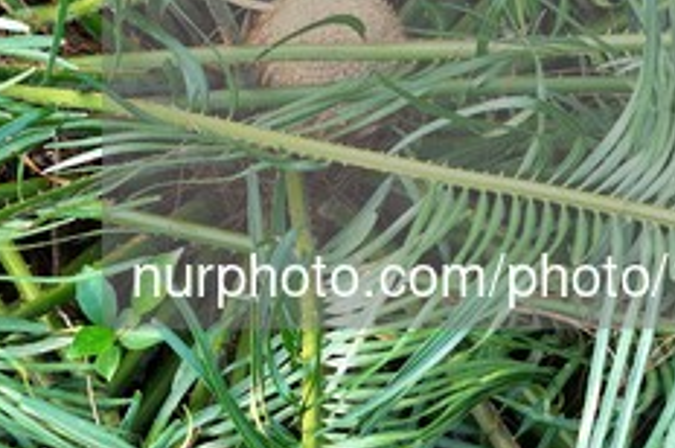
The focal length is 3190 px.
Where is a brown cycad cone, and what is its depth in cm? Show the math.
Position in the image: (324, 30)
Edges: (251, 45), (394, 10)
Apparent size = √((394 − 251)² + (45 − 10)²) = 147 px
Real size ≈ 11.5 cm
Depth = focal length × real size ÷ apparent size = 3190 × 11.5 ÷ 147 = 249.6 cm
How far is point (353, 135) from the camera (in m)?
2.388
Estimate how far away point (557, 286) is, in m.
2.249
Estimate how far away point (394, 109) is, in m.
2.370
